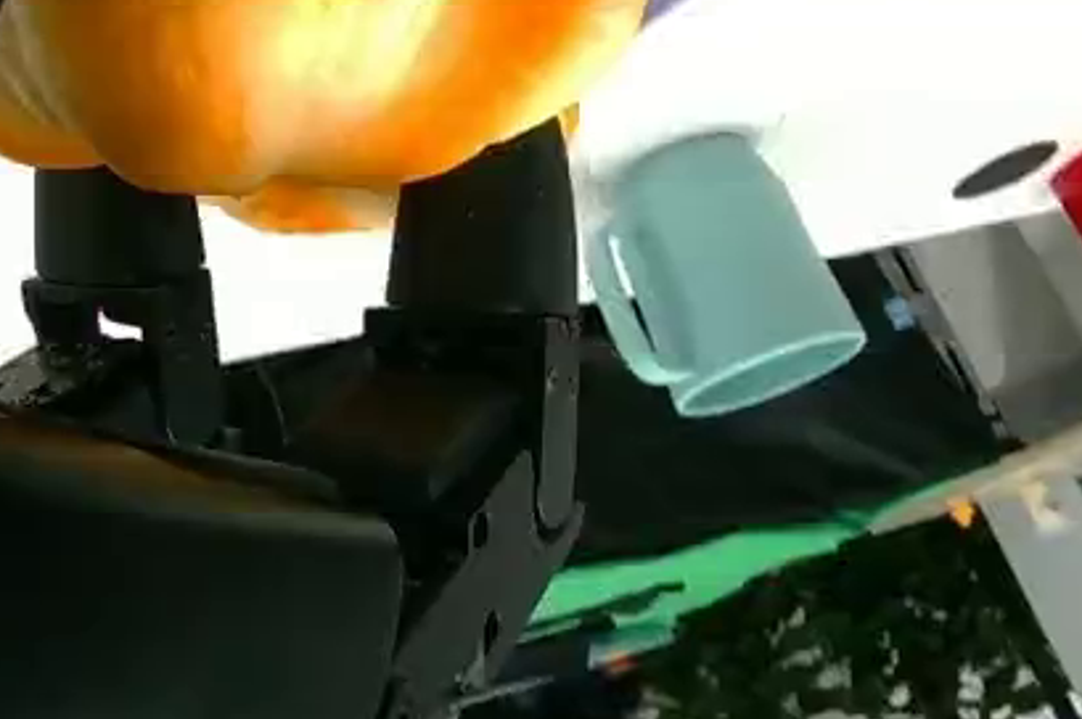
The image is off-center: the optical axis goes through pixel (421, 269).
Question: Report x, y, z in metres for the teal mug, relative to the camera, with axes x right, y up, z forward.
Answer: [0.117, -0.018, 0.378]

